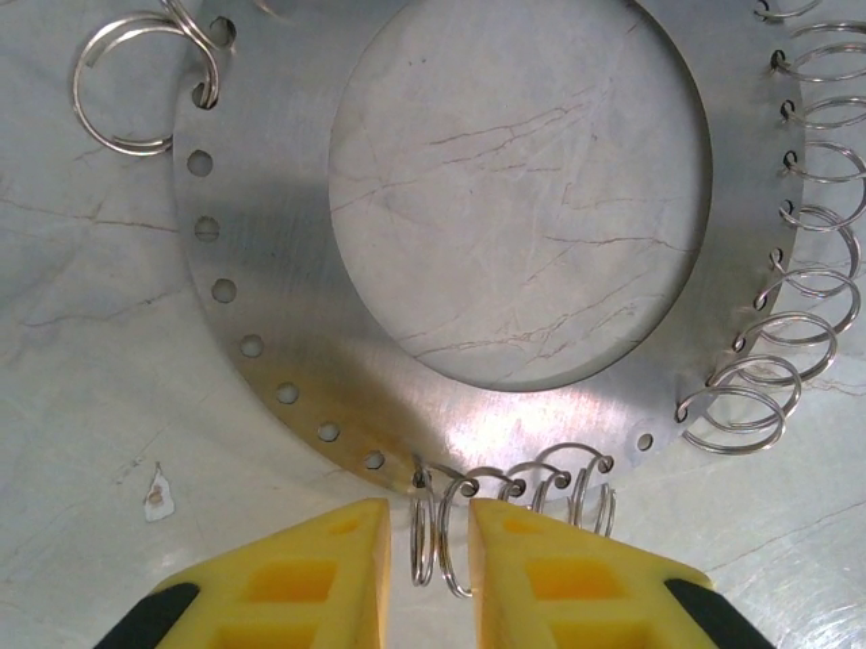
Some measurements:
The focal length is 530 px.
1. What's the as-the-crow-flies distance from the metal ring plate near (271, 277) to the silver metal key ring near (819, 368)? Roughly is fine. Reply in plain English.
About 14 centimetres apart.
